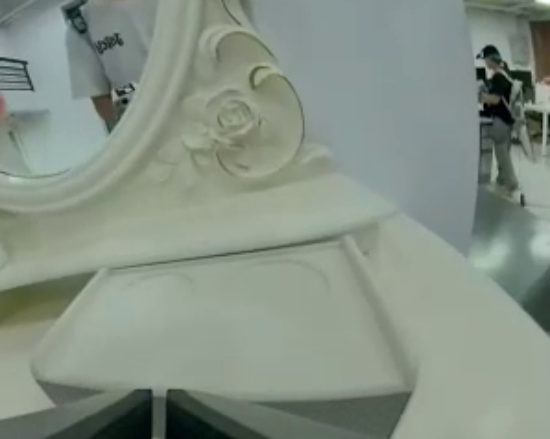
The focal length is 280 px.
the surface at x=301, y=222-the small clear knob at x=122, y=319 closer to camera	not in view
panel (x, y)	x=220, y=321
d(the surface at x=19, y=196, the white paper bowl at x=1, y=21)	no white paper bowl in view
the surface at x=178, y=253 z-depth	25.5 centimetres
